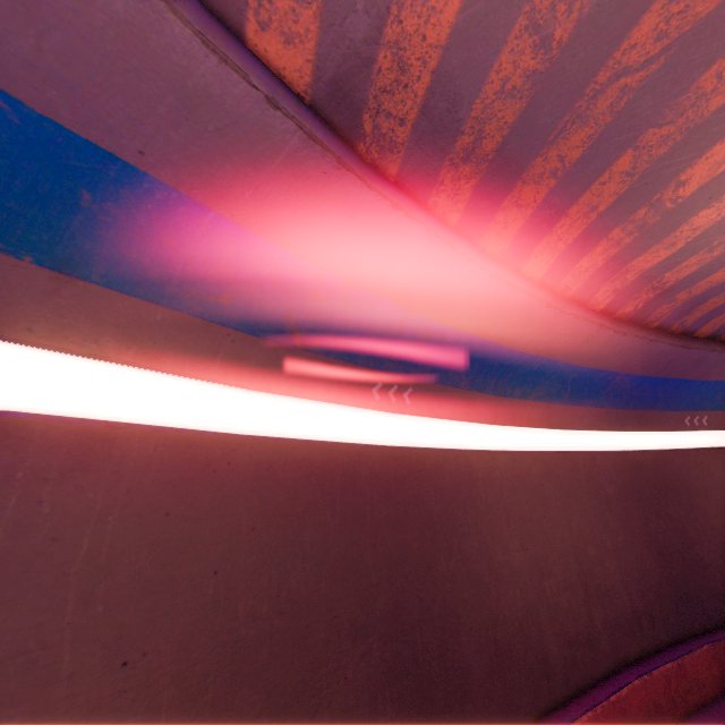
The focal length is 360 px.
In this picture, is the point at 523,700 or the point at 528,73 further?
the point at 523,700

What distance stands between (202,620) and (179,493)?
5.63ft

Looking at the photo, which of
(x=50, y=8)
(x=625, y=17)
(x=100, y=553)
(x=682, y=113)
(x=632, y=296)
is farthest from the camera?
(x=632, y=296)

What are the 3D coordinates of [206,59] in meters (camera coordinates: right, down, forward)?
(-1.66, -3.24, 3.87)

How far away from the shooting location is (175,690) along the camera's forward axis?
14.8ft

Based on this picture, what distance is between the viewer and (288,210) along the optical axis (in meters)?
5.43

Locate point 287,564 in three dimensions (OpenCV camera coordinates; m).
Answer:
(-1.26, 3.38, 6.07)

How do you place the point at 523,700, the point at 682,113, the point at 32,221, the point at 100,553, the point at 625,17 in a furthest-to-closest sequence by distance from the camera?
1. the point at 523,700
2. the point at 682,113
3. the point at 625,17
4. the point at 100,553
5. the point at 32,221

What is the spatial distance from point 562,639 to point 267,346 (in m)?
11.3

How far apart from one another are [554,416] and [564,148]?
916 cm

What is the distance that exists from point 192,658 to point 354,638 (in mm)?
2903

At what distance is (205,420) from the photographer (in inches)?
244

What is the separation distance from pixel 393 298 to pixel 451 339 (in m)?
2.43

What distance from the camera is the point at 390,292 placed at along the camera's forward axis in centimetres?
744

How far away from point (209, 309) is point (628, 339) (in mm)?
13018

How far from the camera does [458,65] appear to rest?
4977mm

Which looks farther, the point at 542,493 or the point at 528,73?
the point at 542,493

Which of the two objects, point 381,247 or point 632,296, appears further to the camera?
point 632,296

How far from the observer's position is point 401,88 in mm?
5109

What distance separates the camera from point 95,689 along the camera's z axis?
3.98m

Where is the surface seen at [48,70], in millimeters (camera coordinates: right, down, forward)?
(-3042, -2823, 3508)

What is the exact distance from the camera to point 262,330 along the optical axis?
20.7 ft

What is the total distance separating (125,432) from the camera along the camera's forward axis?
16.0 feet
